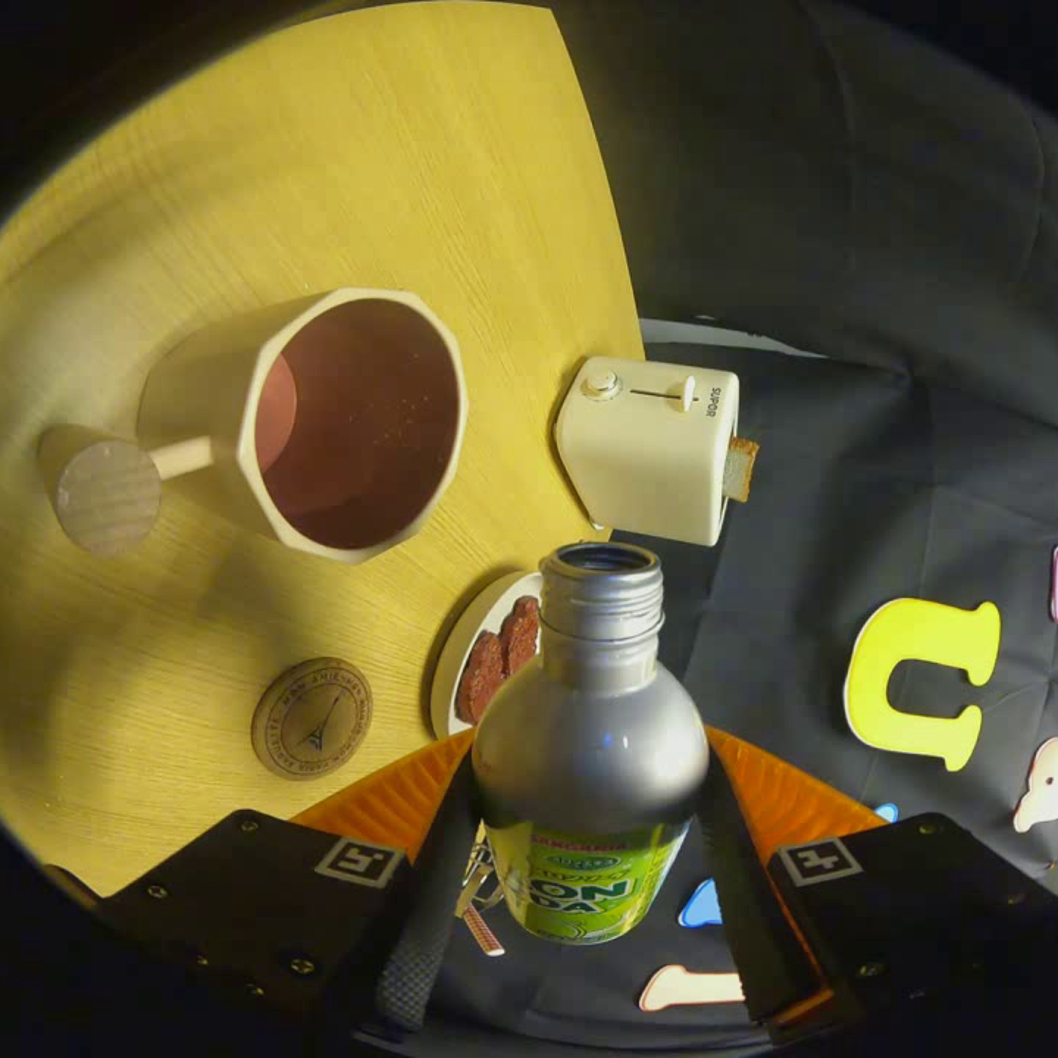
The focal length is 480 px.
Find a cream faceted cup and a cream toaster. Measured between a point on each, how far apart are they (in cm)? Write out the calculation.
Cream faceted cup: at (360, 423), depth ≈ 15.4 cm
Cream toaster: at (647, 448), depth ≈ 41.0 cm
Gap across the image ≈ 13.7 cm
Depth gap = 41.0 - 15.4 = 25.6 cm
Straight-line distance = √(gap across the image² + depth gap²) = √(13.7² + 25.6²) = 29.0 cm
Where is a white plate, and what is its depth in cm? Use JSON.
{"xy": [460, 642], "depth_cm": 33.1}
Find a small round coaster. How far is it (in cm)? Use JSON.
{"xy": [312, 717], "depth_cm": 21.7}
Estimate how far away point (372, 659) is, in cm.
26.6
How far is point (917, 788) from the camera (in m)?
0.548
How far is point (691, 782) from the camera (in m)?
0.106
